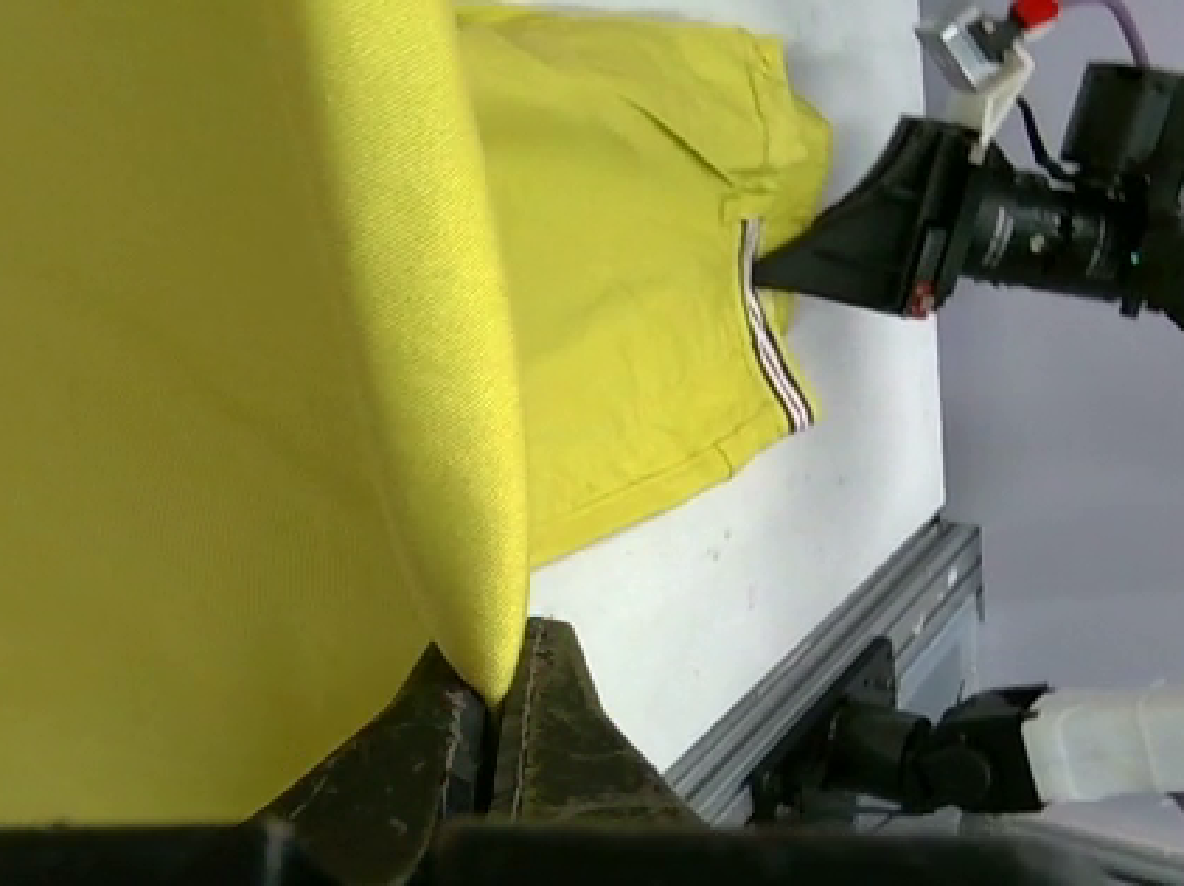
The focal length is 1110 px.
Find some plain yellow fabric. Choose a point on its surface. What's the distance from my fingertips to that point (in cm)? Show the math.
Where the fingertips would meet: pixel (514, 645), depth ≈ 14.9 cm
Plain yellow fabric: pixel (652, 144), depth ≈ 51.5 cm
Ahead = object depth - fingertip depth = 51.5 - 14.9 = 36.6 cm
Right of the fingertips ≈ 5.1 cm
Down from the fingertips ≈ -19.3 cm
Total distance = √(ahead² + right² + down²) = √(36.6² + 5.1² + (-19.3)²) = 41.7 cm
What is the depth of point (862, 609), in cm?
80.6
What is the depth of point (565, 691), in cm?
11.3
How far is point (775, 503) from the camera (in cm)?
68.2
